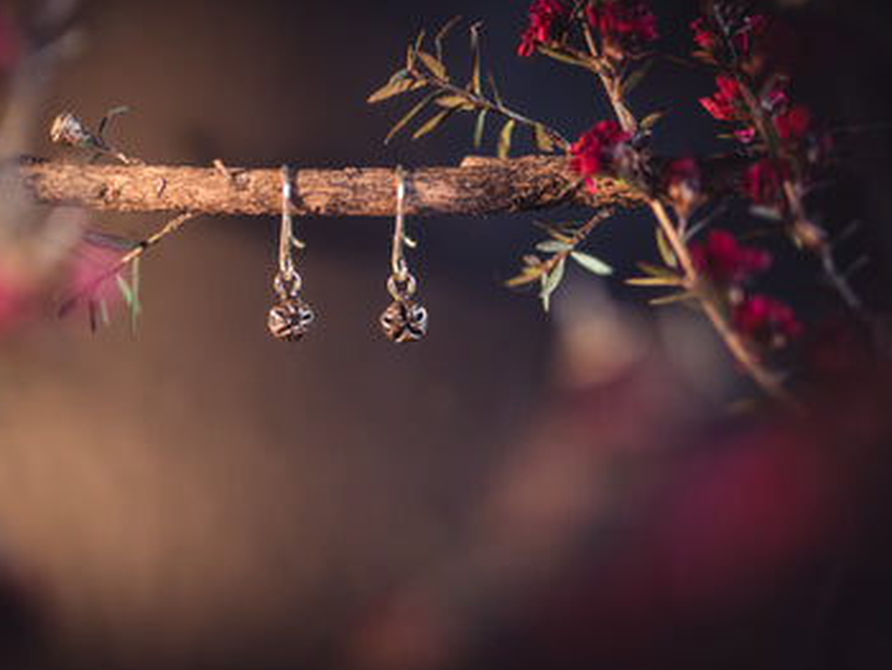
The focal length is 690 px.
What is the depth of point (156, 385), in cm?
17.0
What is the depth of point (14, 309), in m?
0.094
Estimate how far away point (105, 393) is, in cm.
17.1
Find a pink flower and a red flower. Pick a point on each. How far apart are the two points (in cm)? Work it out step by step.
Pink flower: pixel (727, 258), depth ~ 10.1 cm
Red flower: pixel (618, 8), depth ~ 11.3 cm
Difference in the image plane ~ 4.3 cm
Depth difference = 11.3 - 10.1 = 1.2 cm
Distance = sqrt(difference in the image plane**2 + depth difference**2) = sqrt(4.3**2 + 1.2**2) = 4.5 cm
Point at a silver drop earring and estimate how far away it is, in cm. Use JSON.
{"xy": [401, 284], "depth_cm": 13.1}
